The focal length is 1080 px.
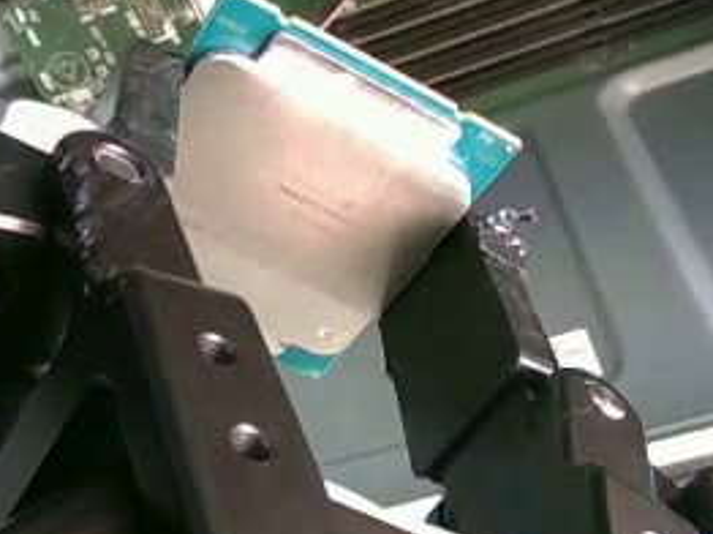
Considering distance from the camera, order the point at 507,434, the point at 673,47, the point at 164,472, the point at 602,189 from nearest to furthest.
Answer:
the point at 164,472, the point at 507,434, the point at 602,189, the point at 673,47

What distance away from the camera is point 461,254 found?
0.478ft

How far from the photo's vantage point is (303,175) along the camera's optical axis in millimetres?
144

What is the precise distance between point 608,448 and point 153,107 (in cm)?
6.5

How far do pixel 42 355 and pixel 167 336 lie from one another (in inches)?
1.28

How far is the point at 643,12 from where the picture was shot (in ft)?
1.050

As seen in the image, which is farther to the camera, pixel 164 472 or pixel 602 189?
pixel 602 189

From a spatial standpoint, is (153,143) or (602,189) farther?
(602,189)

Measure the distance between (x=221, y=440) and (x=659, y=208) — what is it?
22.6 centimetres

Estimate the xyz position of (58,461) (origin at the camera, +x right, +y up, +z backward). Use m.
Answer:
(-0.028, -0.018, -0.098)

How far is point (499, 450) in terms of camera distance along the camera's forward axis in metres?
0.124

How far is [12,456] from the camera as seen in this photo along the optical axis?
0.107 meters

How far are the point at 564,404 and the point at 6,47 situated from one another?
26.0 centimetres

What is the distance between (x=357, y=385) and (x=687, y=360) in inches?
2.96

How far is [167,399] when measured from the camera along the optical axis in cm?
8.0

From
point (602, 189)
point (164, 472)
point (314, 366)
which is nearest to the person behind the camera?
point (164, 472)

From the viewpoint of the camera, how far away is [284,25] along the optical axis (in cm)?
13.7

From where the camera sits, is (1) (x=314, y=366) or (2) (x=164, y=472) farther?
(1) (x=314, y=366)

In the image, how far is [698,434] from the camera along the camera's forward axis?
218mm

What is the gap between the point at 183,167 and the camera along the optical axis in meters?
0.141

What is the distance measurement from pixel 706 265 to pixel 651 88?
3.16 inches

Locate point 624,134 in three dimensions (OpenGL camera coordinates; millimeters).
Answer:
(75, 38, -314)

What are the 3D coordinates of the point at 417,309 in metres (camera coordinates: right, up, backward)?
(0.008, -0.006, -0.150)
